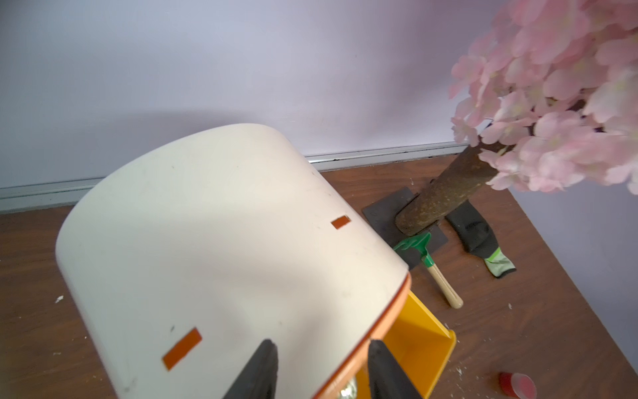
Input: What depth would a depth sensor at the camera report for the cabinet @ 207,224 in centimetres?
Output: Roughly 13.9 cm.
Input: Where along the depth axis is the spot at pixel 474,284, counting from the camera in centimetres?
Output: Roughly 46.2 cm.
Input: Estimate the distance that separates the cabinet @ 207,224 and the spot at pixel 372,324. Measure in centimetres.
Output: Roughly 11.1 cm.
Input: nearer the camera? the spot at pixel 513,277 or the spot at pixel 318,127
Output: The spot at pixel 318,127.
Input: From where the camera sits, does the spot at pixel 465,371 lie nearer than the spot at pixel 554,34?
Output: No.
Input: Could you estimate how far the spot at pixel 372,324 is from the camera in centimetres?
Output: Roughly 12.1 cm.
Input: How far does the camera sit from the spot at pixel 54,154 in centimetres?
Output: Roughly 30.6 cm.
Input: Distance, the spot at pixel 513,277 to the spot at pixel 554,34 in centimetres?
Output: Roughly 50.4 cm.
